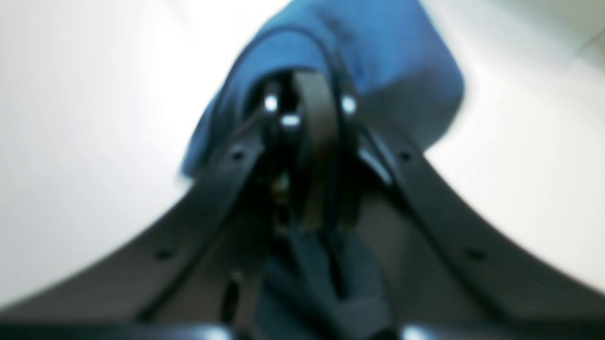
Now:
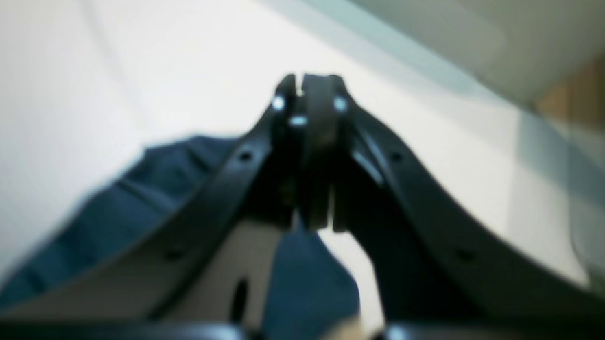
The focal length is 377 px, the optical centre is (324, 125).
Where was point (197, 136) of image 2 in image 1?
hidden
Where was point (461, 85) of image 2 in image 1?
[568, 58]
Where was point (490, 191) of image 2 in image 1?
[596, 183]
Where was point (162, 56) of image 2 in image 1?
[244, 17]
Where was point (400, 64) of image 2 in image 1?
[497, 32]
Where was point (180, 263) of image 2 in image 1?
on the gripper
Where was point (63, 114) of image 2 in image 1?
[149, 73]
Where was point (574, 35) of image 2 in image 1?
out of view
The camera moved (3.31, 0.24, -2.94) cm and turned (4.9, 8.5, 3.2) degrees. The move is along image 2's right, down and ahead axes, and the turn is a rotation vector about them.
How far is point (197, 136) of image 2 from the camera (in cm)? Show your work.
Match in image 1: hidden, so can't triangulate
Depth ≈ 41.0 cm
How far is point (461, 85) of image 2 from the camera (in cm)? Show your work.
Match in image 1: (568, 58)
Lens distortion: small
Without the rotation = (568, 58) rotated by (-4.9, -8.5, -3.2) degrees = (490, 84)
Shift in x = 490 - 461 = 29 px
Pixels from centre = 490 - 324 = 166 px
Depth = (focal length × move right - pixels from centre × move ahead) / shift = (377 × 3.31 - 166 × (-2.94)) / 29 = (1247.87 - (-488.04)) / 29 = 1735.91 / 29 = 59.9 cm
